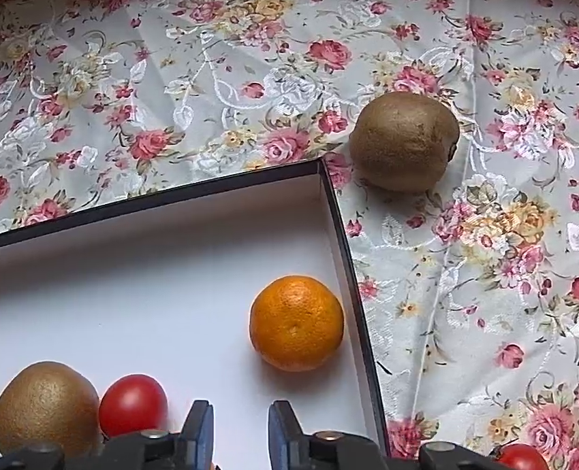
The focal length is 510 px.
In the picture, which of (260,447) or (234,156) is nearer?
(260,447)

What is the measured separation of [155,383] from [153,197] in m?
0.09

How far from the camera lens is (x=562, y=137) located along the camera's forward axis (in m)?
0.27

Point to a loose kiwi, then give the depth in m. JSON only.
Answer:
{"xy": [404, 141], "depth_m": 0.231}

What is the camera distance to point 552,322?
23.2cm

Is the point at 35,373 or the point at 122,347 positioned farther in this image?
the point at 122,347

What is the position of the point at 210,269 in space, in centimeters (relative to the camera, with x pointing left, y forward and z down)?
(3.9, 25.2, 1.7)

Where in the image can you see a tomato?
(524, 463)

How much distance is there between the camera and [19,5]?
1.093ft

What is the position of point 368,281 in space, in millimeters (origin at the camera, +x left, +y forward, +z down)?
(-39, 248, 23)

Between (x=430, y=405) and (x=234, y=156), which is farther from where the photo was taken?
(x=234, y=156)

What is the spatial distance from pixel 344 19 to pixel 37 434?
0.970 feet

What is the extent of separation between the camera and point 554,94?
27.9cm

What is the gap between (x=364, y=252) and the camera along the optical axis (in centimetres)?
25.4

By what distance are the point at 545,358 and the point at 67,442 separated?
0.23m

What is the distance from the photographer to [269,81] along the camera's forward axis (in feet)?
0.97

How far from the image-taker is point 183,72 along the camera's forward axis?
305 mm

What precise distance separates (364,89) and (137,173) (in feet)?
0.46

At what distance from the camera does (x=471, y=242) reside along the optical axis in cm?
25.0
